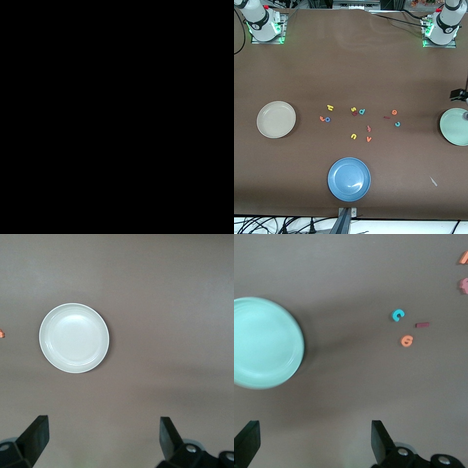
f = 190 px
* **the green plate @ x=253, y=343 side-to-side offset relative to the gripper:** 150 mm to the left.
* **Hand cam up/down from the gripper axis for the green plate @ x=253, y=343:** Up.
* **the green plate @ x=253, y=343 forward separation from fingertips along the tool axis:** 246 mm.
